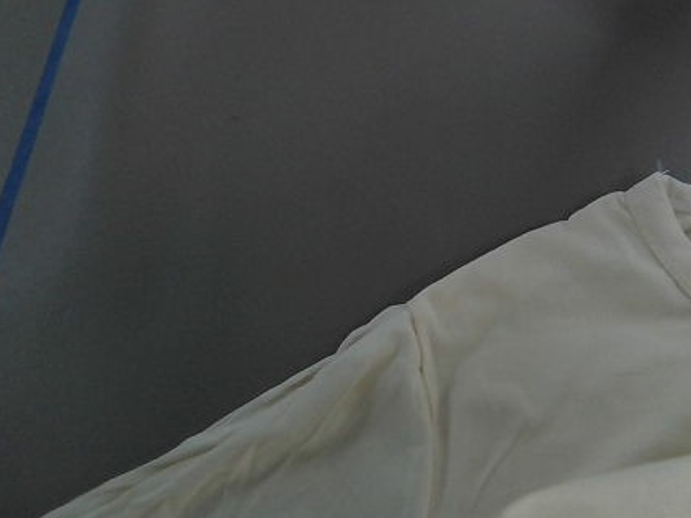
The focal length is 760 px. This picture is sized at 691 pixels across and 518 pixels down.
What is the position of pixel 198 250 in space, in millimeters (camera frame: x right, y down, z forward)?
(-72, -4, 379)

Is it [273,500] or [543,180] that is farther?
[543,180]

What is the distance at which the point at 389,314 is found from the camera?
340 millimetres

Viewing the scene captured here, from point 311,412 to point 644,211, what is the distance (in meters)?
0.174

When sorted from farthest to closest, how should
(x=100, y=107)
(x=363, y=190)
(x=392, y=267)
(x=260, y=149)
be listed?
(x=100, y=107), (x=260, y=149), (x=363, y=190), (x=392, y=267)

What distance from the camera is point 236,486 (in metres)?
0.317

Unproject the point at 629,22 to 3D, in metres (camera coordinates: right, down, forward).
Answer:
(0.155, -0.130, 0.397)

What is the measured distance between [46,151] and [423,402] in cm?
25.7

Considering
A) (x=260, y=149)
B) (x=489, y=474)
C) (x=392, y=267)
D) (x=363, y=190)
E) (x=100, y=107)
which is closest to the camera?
(x=489, y=474)

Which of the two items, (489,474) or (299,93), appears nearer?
(489,474)

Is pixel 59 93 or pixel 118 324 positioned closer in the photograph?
pixel 118 324

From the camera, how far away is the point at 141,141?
0.420m

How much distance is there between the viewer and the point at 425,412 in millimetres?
317

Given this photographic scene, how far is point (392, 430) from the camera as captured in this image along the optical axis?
1.037 feet

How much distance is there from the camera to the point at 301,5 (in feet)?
1.474

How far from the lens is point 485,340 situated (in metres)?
0.326

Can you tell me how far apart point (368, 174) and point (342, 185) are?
0.048 ft

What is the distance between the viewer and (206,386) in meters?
0.345

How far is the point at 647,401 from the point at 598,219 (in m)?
0.086

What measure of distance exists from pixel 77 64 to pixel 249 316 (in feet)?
0.686

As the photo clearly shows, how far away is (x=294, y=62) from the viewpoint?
428 mm

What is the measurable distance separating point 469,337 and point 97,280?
0.607 feet

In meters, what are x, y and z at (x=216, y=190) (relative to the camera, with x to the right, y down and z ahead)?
(-0.066, -0.036, 0.395)
